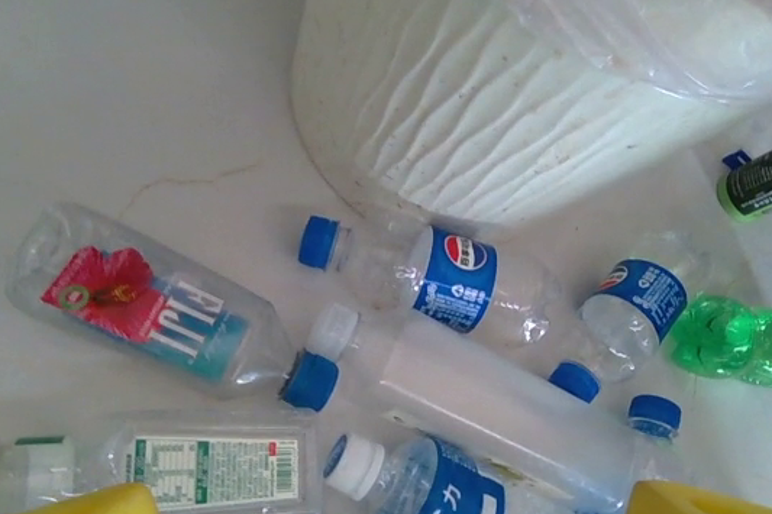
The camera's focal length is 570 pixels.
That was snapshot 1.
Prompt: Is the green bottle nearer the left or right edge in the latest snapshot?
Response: right

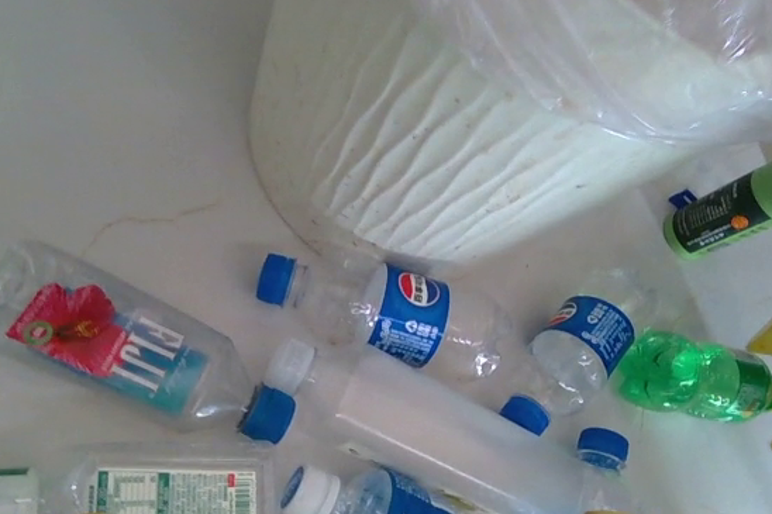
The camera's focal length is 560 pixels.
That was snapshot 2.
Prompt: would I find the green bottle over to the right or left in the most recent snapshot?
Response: right

